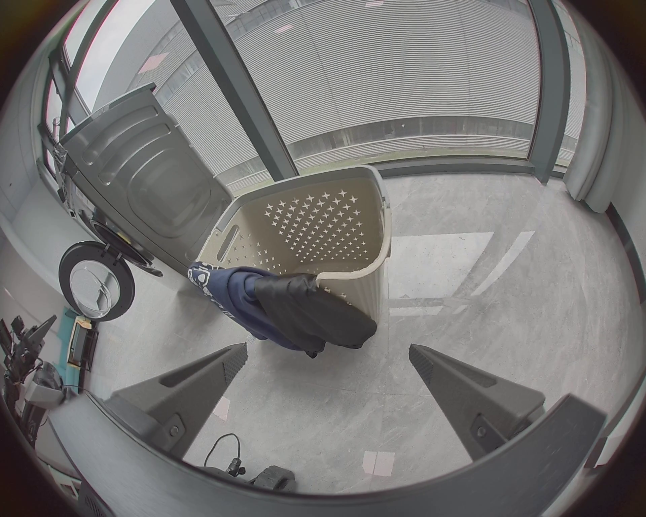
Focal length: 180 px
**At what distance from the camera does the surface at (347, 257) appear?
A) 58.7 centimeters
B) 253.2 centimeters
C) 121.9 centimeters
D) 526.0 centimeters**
A

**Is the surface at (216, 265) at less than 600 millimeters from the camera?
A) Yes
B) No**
A

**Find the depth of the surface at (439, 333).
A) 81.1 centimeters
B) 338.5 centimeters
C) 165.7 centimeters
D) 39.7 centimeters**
D

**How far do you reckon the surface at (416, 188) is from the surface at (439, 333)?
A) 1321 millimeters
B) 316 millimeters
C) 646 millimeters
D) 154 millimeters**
C

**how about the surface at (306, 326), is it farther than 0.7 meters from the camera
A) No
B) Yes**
A

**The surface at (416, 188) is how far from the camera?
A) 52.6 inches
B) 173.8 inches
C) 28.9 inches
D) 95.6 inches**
C

